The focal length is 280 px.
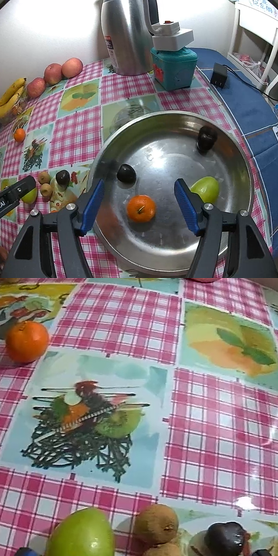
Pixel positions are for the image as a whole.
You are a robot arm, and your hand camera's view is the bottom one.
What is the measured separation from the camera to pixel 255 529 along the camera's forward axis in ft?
0.584

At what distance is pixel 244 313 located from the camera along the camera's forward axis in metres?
0.328

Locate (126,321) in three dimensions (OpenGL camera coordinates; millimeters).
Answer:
(-12, 102, -279)

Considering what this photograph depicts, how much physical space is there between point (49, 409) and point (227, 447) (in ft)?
0.475

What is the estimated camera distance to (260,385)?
256 millimetres

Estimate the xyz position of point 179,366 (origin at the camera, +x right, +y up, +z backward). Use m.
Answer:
(0.037, 0.048, -0.254)

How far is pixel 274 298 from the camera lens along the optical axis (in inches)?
14.79

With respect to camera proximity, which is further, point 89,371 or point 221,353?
point 221,353

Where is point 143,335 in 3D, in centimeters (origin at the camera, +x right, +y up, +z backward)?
(0.4, 8.3, -27.0)

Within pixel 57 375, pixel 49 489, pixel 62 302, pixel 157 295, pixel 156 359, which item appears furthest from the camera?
pixel 157 295

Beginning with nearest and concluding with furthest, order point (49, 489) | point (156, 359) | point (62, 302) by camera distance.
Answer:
point (49, 489), point (156, 359), point (62, 302)

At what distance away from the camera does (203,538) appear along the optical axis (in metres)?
0.172

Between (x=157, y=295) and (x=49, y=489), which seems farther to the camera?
(x=157, y=295)

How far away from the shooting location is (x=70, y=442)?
0.200 meters

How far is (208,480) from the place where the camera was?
7.68 inches

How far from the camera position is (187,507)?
18.2cm

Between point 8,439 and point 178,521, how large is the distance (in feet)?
0.457

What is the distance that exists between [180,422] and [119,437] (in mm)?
51

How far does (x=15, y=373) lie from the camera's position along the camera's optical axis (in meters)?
0.231

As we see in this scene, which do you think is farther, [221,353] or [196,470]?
[221,353]

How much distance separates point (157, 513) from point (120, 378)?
125 millimetres

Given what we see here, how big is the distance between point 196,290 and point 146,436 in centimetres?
24.0

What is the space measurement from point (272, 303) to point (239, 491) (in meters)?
0.316
